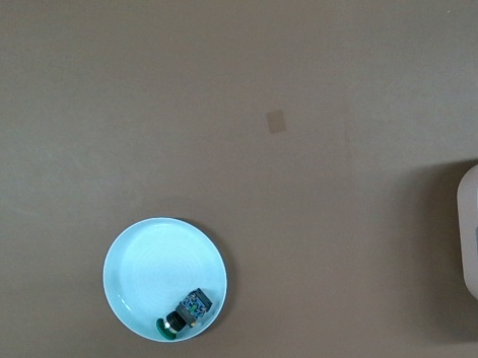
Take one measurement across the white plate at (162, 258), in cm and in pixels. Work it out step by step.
Physical size ≈ 18.6 cm
Opposite edges: (104, 279), (226, 279)
Size in pixels = 226 − 104 = 122 px
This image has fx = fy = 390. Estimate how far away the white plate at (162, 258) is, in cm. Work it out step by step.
Depth = focal length × physical size ÷ size in pixels = 390 × 18.6 ÷ 122 = 59.5 cm
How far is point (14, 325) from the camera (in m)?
0.624
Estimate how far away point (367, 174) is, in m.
0.547
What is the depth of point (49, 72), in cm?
57.3
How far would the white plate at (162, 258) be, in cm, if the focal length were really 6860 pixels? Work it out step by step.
Depth = focal length × physical size ÷ size in pixels = 6860 × 18.6 ÷ 122 = 1045.9 cm
